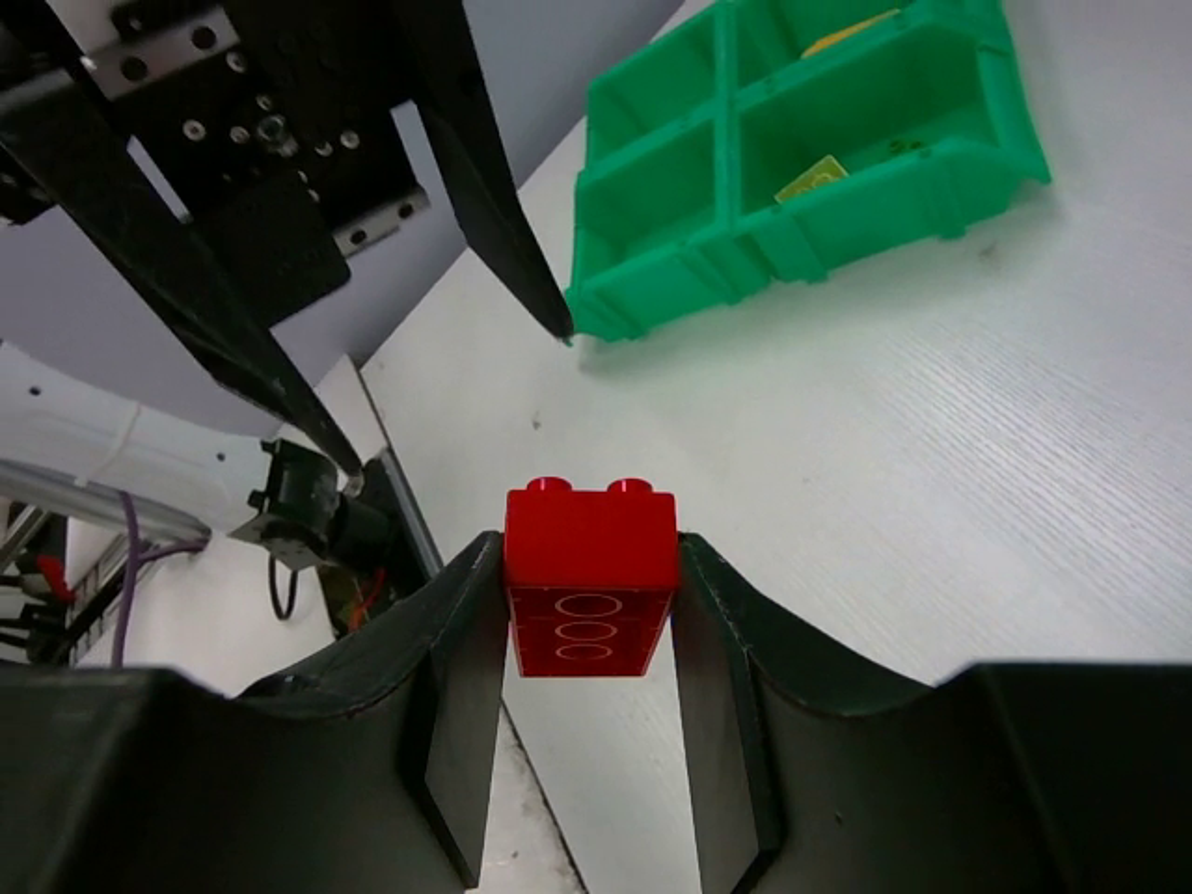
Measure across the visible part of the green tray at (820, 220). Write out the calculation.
Real size ≈ 32.0 cm
Opposite edges: (573, 202), (1016, 62)
Size in pixels = √((1016 − 573)² + (202 − 62)²) = 465 px
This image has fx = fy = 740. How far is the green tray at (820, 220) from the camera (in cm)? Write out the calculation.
Depth = focal length × real size / size in pixels = 740 × 32.0 / 465 = 50.9 cm
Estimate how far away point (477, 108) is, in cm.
22.0
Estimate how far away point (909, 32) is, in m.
0.455
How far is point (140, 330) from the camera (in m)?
0.744
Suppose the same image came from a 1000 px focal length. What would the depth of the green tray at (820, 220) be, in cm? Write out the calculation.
Depth = focal length × real size / size in pixels = 1000 × 32.0 / 465 = 68.8 cm
